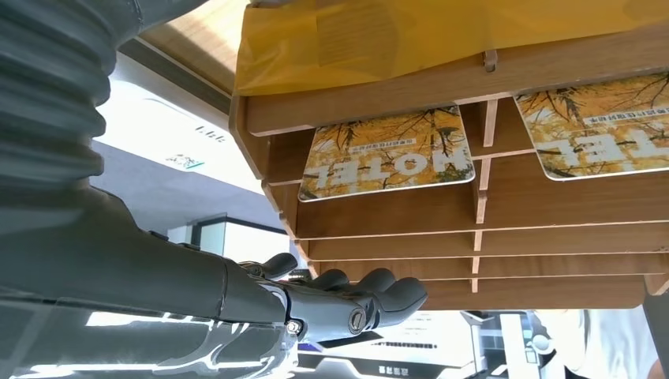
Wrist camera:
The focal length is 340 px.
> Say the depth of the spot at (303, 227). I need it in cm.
20
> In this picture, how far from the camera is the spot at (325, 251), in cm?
21
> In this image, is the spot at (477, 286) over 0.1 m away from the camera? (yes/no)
yes
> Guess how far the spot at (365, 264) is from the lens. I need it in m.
0.23
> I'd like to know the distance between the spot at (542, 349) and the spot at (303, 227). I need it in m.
1.80
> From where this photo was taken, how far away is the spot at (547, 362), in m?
1.54
